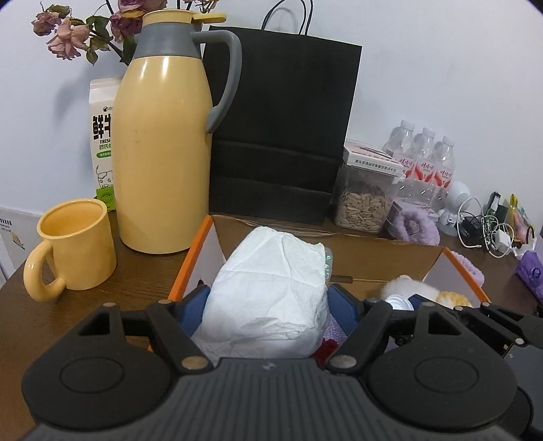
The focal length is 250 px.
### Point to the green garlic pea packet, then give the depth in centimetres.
Not in frame.

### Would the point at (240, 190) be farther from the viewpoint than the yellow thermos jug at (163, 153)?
Yep.

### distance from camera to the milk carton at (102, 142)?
Approximately 33.4 centimeters.

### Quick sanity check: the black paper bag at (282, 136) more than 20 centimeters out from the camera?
Yep.

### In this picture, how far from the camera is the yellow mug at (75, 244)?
Approximately 21.0 centimeters.

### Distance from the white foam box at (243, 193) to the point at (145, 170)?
Not in frame.

